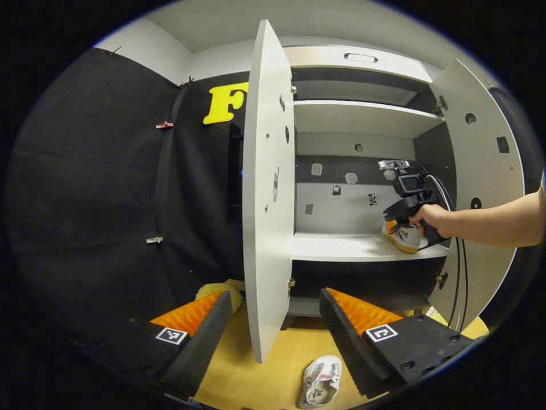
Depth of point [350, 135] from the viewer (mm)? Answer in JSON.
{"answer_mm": 626}
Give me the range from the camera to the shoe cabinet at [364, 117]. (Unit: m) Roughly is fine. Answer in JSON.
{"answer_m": 0.46}
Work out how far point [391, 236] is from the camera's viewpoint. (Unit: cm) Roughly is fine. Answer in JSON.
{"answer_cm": 45}
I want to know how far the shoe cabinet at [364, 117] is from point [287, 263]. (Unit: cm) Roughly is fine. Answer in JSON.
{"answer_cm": 54}
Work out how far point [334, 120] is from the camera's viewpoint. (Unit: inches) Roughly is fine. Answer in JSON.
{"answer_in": 21}
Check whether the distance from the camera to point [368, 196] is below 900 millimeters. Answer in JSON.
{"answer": true}
